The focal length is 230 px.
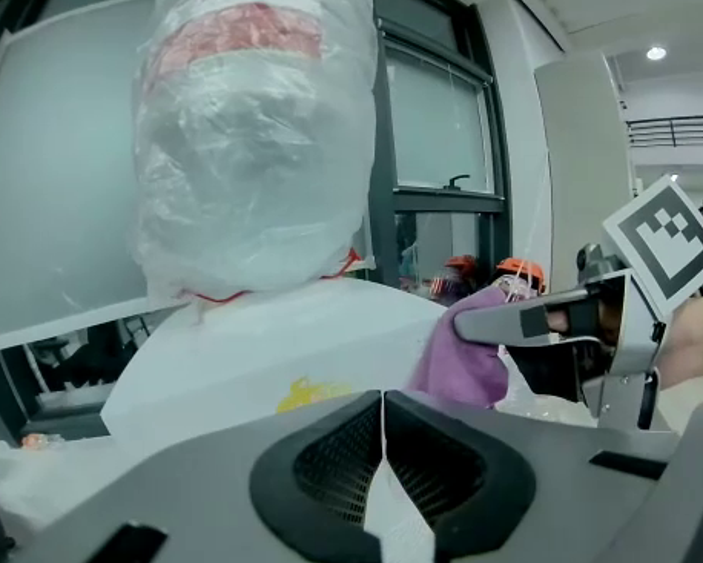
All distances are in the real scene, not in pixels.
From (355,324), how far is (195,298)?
15.1cm

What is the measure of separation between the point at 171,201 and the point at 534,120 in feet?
5.231

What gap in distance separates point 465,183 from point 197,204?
4.256 ft

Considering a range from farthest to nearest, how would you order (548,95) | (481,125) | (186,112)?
(481,125) > (548,95) > (186,112)

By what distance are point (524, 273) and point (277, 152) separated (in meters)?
1.301

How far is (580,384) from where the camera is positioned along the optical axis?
4.91 inches

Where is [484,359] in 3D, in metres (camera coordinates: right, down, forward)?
(0.105, 0.064, 0.163)

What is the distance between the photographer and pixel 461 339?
0.175 meters

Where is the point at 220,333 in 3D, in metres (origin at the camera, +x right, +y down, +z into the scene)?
(-0.110, 0.043, 0.181)

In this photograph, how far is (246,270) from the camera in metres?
0.180

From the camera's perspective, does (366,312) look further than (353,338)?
Yes

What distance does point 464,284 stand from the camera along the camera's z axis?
1.406 m

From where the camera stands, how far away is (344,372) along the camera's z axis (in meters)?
0.161

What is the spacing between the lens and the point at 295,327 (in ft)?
0.591

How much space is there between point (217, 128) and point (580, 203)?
1431 millimetres

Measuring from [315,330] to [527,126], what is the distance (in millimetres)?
1560

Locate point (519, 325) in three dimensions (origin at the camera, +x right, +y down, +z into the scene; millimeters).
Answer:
(110, 30, 128)

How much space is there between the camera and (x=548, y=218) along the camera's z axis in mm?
972

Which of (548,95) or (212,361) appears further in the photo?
(548,95)

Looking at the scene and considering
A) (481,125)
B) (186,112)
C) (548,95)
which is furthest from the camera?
(481,125)

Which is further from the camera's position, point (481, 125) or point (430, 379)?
point (481, 125)

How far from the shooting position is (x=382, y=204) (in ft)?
2.718

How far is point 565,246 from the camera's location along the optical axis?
920 mm
